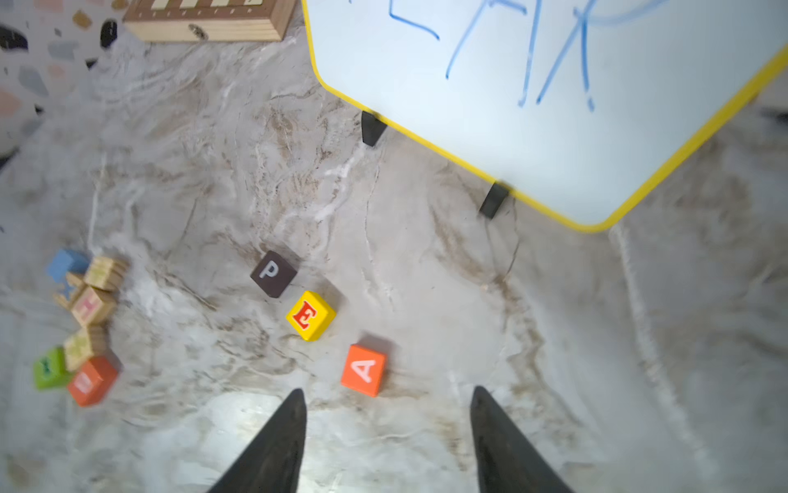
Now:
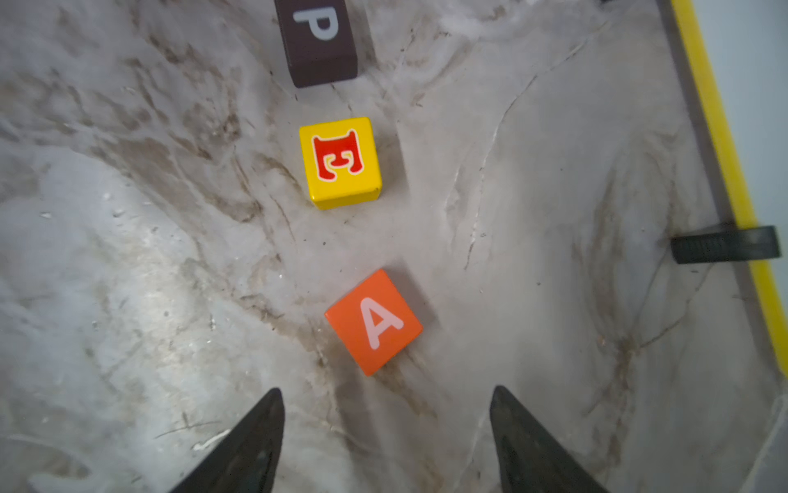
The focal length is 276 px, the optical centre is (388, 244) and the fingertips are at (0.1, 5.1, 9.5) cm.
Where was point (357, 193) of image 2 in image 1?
[322, 322]
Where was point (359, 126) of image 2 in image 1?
[306, 296]
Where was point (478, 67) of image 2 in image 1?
[342, 221]
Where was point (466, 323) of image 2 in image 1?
[412, 335]
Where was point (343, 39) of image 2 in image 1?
[281, 268]
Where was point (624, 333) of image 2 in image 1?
[494, 273]
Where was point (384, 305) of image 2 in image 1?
[361, 359]
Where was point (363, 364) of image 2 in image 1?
[369, 393]
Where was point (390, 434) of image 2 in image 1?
[411, 419]
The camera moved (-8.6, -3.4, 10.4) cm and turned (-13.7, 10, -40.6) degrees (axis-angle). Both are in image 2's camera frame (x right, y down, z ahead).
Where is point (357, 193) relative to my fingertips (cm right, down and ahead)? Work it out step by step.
In image 1: (322, 322)
Lens distortion: small
With the camera's turn undone = (322, 322) rotated by (13.7, -10, 40.6) degrees = (259, 181)
Disparity in x = 259 - 357 = -98 px
Pixels from centre = 259 - 388 = -129 px
Depth = (focal length * move right - pixels from centre * move ahead) / disparity = (276 * (-8.6) - (-129) * 10.4) / (-98) = (-2373.6 - (-1341.6)) / (-98) = -1032 / (-98) = 10.5 cm
Right of the camera = (x - centre x) * depth / focal length = (357 - 388) * 10.5 / 276 = -1.2 cm
Down from the camera = (y - centre y) * depth / focal length = (193 - 244) * 10.5 / 276 = -1.9 cm
Offset = (right, down, depth) - fingertips = (-1.2, -1.9, 10.5) - (0.1, 5.1, 9.5) = (-1.3, -7.0, 1.0) cm
Between the fingers? no
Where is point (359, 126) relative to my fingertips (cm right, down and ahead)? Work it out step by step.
In image 1: (306, 296)
Lens distortion: small
With the camera's turn undone = (306, 296) rotated by (13.7, -10, 40.6) degrees = (261, 147)
Disparity in x = 261 - 359 = -98 px
Pixels from centre = 261 - 388 = -127 px
Depth = (focal length * move right - pixels from centre * move ahead) / disparity = (276 * (-8.6) - (-127) * 10.4) / (-98) = (-2373.6 - (-1320.8)) / (-98) = -1052.8 / (-98) = 10.7 cm
Right of the camera ~ -1.1 cm
Down from the camera ~ -4.3 cm
Offset = (right, down, depth) - fingertips = (-1.1, -4.3, 10.7) - (0.1, 5.1, 9.5) = (-1.2, -9.4, 1.2) cm
Between the fingers? no
